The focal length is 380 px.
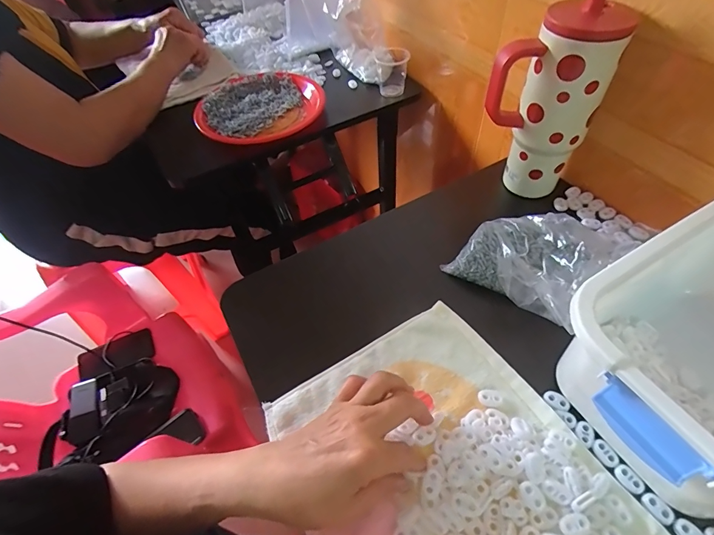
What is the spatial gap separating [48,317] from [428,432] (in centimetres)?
88.3

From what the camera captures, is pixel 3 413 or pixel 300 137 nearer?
pixel 300 137

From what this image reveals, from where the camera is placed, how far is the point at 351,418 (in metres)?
0.294

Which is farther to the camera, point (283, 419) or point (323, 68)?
point (323, 68)

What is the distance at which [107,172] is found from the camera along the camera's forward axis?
27.58 inches

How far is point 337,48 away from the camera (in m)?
0.863

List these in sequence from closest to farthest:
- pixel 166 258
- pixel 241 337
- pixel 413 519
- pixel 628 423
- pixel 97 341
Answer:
pixel 628 423 → pixel 413 519 → pixel 241 337 → pixel 97 341 → pixel 166 258

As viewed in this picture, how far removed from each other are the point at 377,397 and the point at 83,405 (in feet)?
2.776

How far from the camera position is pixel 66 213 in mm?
769

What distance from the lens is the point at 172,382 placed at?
0.869 m

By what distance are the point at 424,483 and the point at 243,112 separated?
67.8 cm

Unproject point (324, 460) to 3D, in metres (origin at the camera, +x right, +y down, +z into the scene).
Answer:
(-0.023, 0.139, 0.274)

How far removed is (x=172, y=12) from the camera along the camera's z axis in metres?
0.857

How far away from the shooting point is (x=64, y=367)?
2.993 feet

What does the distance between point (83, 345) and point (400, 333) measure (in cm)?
87.3

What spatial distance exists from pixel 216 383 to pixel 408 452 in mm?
730

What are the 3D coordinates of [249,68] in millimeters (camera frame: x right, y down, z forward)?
(-239, -444, 849)

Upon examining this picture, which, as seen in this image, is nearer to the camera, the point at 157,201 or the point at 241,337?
the point at 241,337

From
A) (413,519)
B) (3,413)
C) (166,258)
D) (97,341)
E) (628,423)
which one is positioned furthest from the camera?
(166,258)

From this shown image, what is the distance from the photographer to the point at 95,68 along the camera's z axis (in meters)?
1.021

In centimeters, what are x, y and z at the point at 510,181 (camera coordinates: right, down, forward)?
(21.6, -12.2, 53.5)

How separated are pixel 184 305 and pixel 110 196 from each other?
19.46 inches

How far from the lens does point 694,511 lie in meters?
0.289
